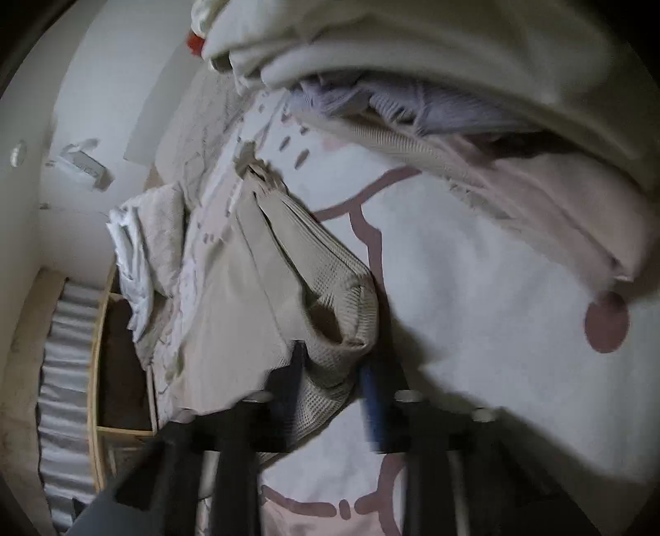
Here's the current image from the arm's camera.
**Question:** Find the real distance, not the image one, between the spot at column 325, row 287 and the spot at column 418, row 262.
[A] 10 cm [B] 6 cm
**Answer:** [B]

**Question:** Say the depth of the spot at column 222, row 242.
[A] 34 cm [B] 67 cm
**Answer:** [A]

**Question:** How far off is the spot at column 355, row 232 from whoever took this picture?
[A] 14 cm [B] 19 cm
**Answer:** [A]

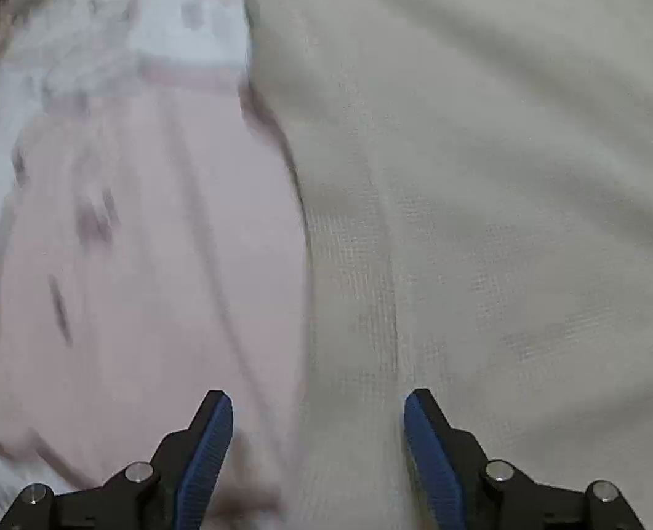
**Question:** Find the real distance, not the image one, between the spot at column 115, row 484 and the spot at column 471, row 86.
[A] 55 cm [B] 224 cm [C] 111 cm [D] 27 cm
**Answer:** [D]

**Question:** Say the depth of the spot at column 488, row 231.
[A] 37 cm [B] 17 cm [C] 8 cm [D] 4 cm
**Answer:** [B]

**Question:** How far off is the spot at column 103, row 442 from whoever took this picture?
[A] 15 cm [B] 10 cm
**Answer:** [A]

